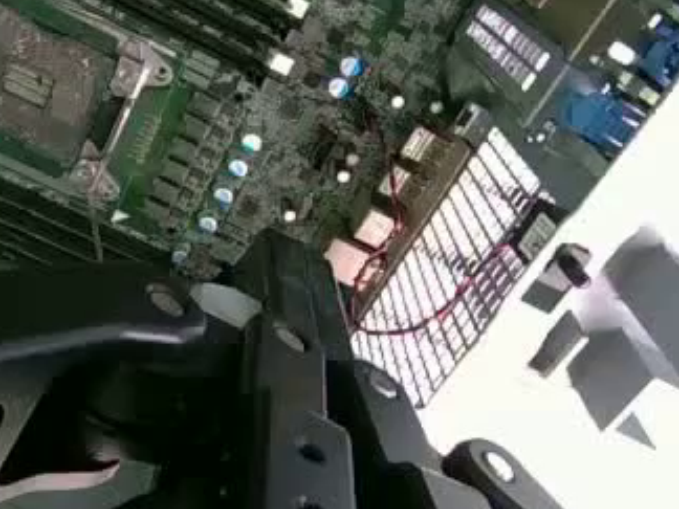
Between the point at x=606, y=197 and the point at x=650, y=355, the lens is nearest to the point at x=606, y=197.
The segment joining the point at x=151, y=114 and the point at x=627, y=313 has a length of 24.6 cm.
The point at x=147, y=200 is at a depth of 35.4 cm.
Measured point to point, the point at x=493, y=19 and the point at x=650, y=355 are 19.6 cm apart.
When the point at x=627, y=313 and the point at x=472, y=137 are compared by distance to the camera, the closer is the point at x=472, y=137.
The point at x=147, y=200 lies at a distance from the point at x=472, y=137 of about 13.5 cm.
